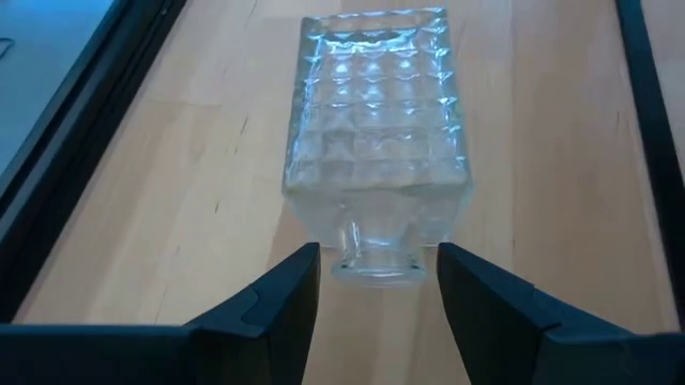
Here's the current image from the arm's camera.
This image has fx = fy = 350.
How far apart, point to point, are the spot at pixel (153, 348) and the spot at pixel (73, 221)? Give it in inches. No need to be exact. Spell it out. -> six inches
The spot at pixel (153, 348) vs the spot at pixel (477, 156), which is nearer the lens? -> the spot at pixel (153, 348)
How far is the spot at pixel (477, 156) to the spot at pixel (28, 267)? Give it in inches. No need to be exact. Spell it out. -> eight inches
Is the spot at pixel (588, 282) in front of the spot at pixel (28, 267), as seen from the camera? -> yes
